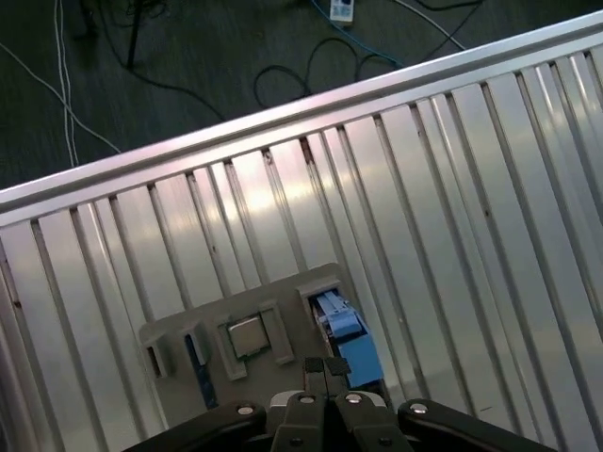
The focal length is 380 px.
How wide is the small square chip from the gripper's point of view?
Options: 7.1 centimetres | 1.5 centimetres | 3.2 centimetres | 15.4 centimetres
3.2 centimetres
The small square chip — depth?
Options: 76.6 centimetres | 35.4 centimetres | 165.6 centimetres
35.4 centimetres
